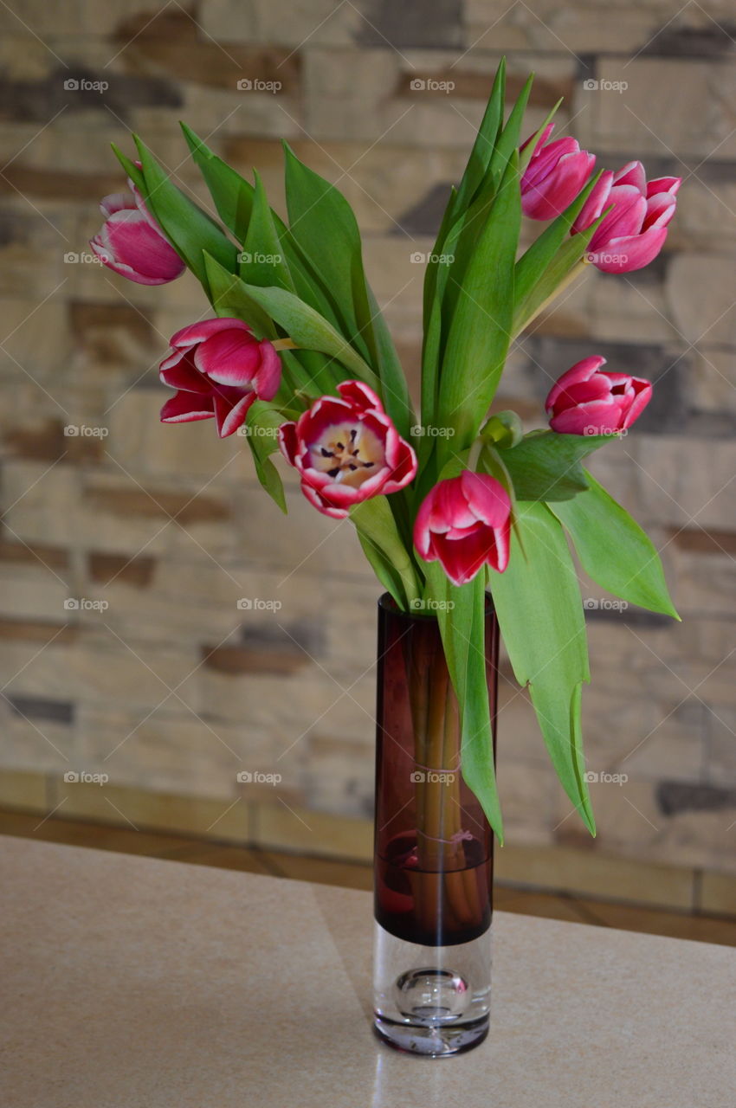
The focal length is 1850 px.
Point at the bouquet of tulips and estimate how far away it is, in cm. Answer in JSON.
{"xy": [452, 444], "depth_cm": 102.3}
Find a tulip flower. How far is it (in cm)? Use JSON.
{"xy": [347, 450], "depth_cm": 90.9}
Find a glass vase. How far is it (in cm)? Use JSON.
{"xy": [427, 847], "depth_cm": 105.0}
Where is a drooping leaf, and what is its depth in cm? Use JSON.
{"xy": [548, 640], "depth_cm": 102.1}
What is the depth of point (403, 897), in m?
1.057
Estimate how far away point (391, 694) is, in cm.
105.0
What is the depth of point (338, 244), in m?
1.057
